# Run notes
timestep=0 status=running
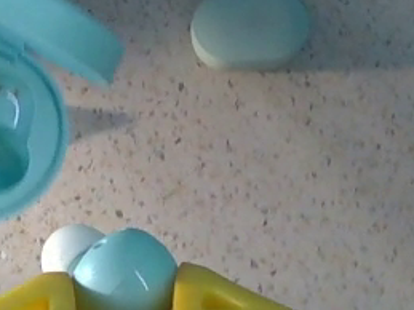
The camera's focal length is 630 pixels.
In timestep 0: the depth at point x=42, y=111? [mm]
about 128 mm
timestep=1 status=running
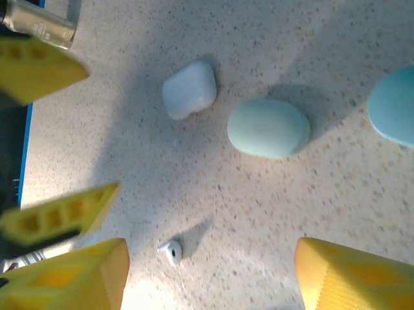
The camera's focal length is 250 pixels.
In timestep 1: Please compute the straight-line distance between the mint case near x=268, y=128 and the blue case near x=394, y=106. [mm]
about 71 mm
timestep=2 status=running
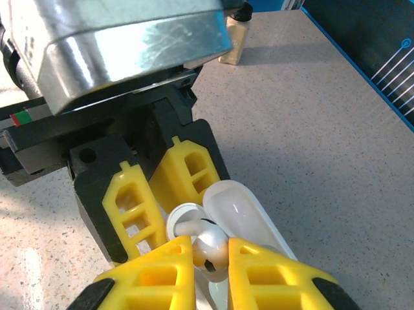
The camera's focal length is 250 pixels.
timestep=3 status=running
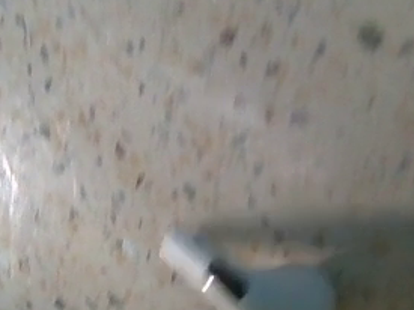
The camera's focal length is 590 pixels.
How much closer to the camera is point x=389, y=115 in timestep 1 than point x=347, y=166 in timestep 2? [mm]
298 mm
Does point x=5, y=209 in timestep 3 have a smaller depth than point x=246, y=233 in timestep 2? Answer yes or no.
no
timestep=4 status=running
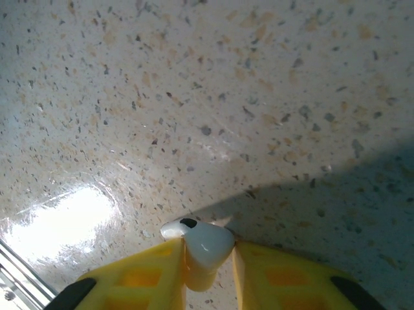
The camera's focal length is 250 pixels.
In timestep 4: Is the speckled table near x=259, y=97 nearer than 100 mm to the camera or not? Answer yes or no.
yes
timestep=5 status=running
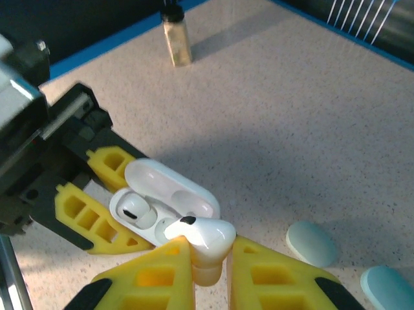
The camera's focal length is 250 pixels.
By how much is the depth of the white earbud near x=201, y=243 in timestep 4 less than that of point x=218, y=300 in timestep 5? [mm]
216 mm
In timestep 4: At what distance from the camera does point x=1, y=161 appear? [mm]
about 172 mm
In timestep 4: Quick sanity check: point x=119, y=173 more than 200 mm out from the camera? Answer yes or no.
no
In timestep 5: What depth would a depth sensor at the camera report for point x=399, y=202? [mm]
about 341 mm
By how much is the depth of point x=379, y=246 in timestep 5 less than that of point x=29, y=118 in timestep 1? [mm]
267 mm
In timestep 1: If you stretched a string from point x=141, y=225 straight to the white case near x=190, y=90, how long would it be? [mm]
about 169 mm
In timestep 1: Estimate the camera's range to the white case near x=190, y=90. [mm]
about 230 mm
